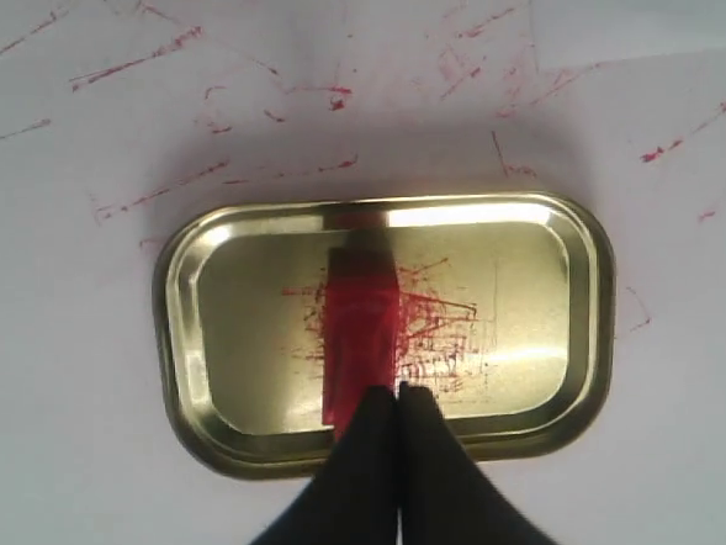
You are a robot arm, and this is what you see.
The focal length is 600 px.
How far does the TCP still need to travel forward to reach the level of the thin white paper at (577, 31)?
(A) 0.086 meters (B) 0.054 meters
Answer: A
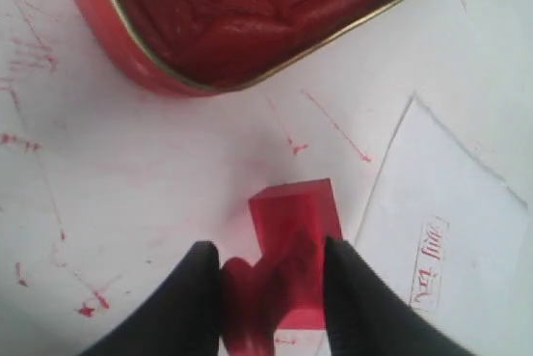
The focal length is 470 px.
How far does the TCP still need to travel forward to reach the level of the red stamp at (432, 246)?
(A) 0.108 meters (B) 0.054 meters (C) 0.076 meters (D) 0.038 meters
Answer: C
